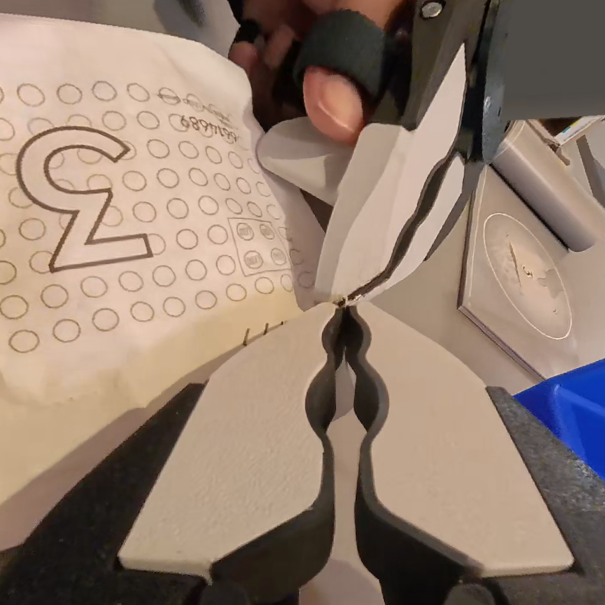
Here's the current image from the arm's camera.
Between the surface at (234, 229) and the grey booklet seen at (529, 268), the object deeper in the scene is the grey booklet seen at (529, 268).
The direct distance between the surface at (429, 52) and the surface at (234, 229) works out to 8 cm.
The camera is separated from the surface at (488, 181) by 38 cm.
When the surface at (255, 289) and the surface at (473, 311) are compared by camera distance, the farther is the surface at (473, 311).
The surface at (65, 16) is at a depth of 21 cm.
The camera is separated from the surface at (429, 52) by 14 cm.
